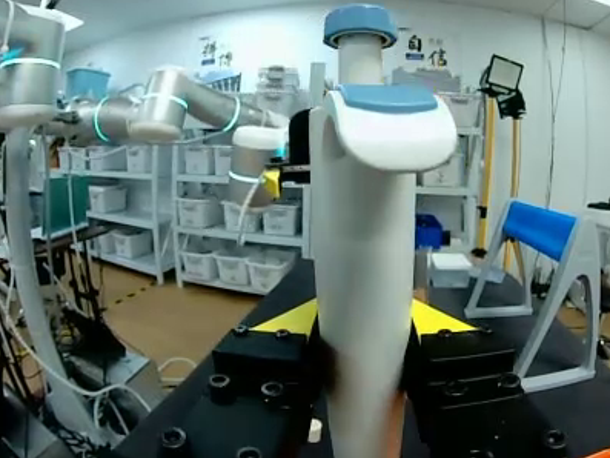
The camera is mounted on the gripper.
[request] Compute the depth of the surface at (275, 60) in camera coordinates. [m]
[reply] around 2.66 m
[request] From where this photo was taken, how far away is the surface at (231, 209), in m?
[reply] around 2.48 m
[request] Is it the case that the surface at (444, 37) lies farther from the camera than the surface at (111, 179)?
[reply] nope
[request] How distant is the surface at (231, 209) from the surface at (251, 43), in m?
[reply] around 1.59 m
